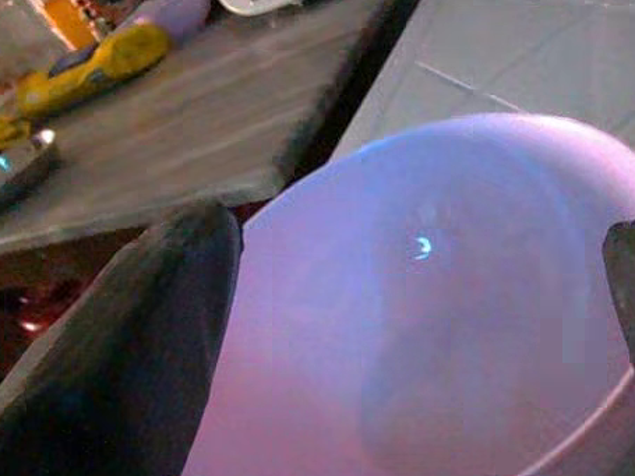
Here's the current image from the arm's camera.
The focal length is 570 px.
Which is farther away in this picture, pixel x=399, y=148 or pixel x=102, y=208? Pixel x=102, y=208
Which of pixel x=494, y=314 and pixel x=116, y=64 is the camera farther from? Pixel x=116, y=64
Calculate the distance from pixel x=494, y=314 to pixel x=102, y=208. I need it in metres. Roughly 0.419m
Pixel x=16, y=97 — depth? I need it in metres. Roughly 0.972m
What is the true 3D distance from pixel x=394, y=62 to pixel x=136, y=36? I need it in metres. Roughly 0.569m
